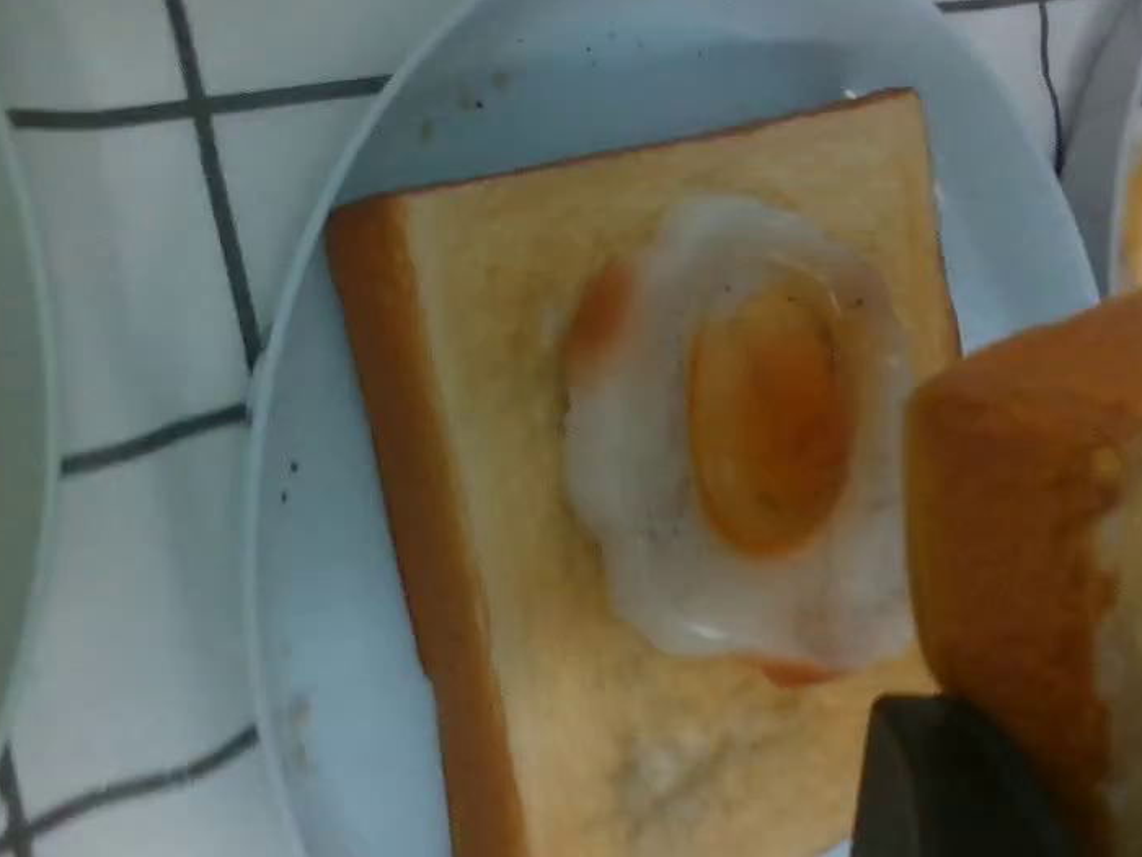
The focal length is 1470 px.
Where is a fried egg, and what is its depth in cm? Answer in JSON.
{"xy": [746, 444], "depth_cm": 22.3}
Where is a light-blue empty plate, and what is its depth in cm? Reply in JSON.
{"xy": [601, 36], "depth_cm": 23.4}
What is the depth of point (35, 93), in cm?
18.4
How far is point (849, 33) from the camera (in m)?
0.263
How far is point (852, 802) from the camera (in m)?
0.247
